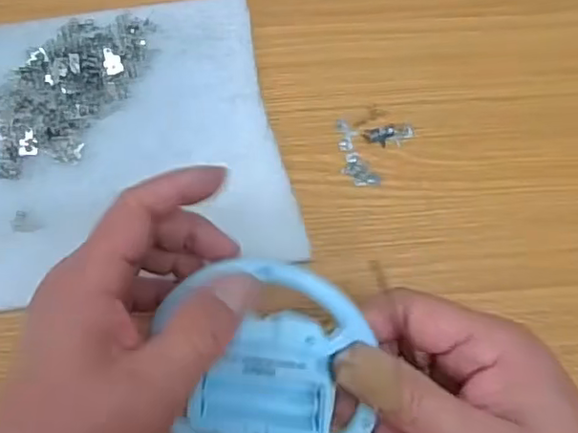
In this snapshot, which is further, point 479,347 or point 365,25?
point 365,25

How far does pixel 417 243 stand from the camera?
0.367 m

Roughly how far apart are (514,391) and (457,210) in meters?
0.138

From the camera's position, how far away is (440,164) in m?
0.386

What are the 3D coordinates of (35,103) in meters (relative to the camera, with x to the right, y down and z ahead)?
(-0.157, -0.069, 0.336)

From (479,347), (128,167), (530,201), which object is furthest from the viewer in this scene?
(530,201)

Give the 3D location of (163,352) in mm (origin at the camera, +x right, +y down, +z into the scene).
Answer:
(-47, 49, 220)

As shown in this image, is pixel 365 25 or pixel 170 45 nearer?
pixel 170 45

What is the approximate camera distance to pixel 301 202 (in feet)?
1.187

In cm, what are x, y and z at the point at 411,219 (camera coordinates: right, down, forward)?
(6.8, -0.1, 37.2)

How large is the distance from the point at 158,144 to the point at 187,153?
0.019m

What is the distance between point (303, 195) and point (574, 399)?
15.8 centimetres

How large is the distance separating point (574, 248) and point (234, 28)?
0.236 metres

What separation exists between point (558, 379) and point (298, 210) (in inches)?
5.64

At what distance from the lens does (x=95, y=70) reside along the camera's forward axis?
0.346 meters

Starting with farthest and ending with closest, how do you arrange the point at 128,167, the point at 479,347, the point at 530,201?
the point at 530,201 > the point at 128,167 > the point at 479,347

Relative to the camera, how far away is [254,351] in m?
0.261

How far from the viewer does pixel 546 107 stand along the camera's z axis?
40.5cm

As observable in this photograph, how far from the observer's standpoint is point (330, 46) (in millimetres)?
396

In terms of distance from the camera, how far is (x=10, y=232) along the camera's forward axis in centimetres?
31.3

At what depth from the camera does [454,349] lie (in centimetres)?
27.1

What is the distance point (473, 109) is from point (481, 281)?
10.8 centimetres
